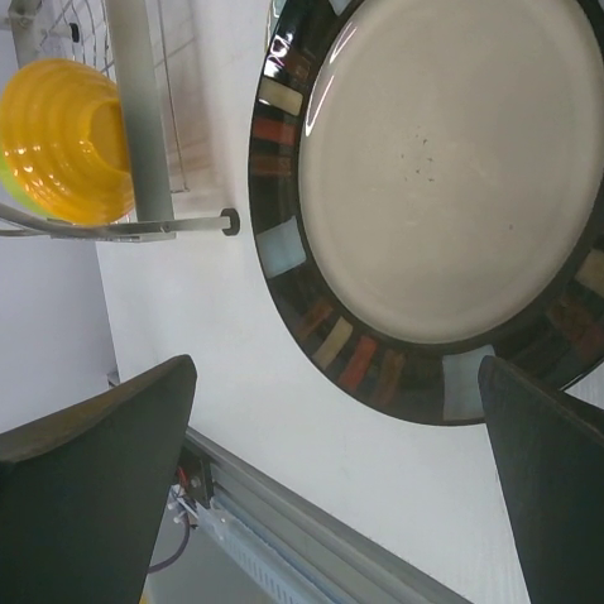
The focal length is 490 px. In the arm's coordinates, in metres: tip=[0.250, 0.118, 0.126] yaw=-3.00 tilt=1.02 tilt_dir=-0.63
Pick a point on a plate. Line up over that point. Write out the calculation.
Plate: pixel (463, 177)
Spot straight below the gripper: (483, 321)
Gap right in the picture: about -0.018 m
Gap up in the picture: about 0.056 m
Picture right, in the arm's axes = (cos(yaw), sin(yaw)) = (cos(-3.00), sin(-3.00)) = (-0.990, -0.141)
Picture up, in the arm's axes = (-sin(yaw), cos(yaw)) = (0.141, -0.990)
Move = gap right * picture right + gap up * picture up = -0.018 * (-0.990, -0.141) + 0.056 * (0.141, -0.990) = (0.026, -0.053) m
New position = tip + move = (0.250, 0.118) + (0.026, -0.053) = (0.276, 0.065) m
Distance to move = sqrt(0.026^2 + (-0.053)^2) = 0.059 m
Lined up before the move (within 0.02 m)? 0.059 >= 0.02, so no
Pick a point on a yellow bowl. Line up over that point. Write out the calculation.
Yellow bowl: pixel (63, 139)
Spot straight below the gripper: (483, 321)
Gap right in the picture: about -0.299 m
Gap up in the picture: about 0.088 m
Picture right, in the arm's axes = (cos(yaw), sin(yaw)) = (cos(-3.00), sin(-3.00)) = (-0.990, -0.141)
Picture up, in the arm's axes = (-sin(yaw), cos(yaw)) = (0.141, -0.990)
Move = gap right * picture right + gap up * picture up = -0.299 * (-0.990, -0.141) + 0.088 * (0.141, -0.990) = (0.308, -0.045) m
New position = tip + move = (0.250, 0.118) + (0.308, -0.045) = (0.558, 0.073) m
Distance to move = sqrt(0.308^2 + (-0.045)^2) = 0.311 m
Lined up before the move (within 0.02 m)? 0.311 >= 0.02, so no
